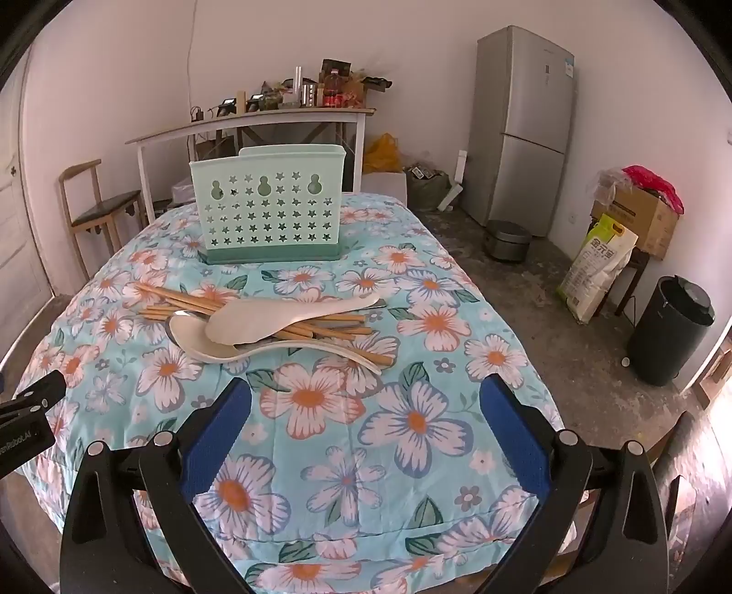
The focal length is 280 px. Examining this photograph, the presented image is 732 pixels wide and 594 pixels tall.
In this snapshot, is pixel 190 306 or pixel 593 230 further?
pixel 593 230

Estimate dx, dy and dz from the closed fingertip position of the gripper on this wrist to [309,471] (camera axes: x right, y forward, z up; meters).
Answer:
(-0.032, 0.014, -0.064)

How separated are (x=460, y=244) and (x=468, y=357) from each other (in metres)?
1.60

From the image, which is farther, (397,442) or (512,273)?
(512,273)

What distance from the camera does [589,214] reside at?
4.805 feet

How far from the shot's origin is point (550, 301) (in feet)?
4.08

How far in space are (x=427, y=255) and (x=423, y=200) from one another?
6.046ft

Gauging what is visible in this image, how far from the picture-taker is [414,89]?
1754mm

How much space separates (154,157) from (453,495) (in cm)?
252.0

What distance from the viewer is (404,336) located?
25.0cm

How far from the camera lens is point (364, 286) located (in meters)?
0.31

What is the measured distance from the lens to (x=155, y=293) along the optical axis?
25.9 centimetres

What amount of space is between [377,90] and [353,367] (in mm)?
2258

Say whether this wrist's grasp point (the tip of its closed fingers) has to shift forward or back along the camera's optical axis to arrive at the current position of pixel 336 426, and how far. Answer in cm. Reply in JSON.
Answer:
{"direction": "forward", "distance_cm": 4.3}

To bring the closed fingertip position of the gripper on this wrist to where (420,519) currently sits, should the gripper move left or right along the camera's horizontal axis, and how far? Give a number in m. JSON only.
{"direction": "right", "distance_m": 0.032}

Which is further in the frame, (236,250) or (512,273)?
(512,273)

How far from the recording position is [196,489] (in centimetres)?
5.5

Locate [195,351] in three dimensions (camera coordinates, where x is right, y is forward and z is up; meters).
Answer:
(-0.131, 0.192, -0.038)

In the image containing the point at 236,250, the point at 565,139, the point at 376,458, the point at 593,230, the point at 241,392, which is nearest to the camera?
the point at 241,392

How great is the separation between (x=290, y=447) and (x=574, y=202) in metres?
2.36

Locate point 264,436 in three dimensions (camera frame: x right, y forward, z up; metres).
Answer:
(-0.063, 0.161, -0.087)

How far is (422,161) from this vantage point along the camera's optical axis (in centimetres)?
210.4

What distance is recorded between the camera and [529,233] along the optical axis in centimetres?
146.5

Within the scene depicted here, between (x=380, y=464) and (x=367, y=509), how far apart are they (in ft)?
0.10

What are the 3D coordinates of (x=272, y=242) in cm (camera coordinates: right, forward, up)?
(-11.4, 34.0, 7.6)

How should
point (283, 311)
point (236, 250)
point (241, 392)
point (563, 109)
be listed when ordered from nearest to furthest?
1. point (241, 392)
2. point (283, 311)
3. point (236, 250)
4. point (563, 109)

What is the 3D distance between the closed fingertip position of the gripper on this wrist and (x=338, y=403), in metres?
0.07
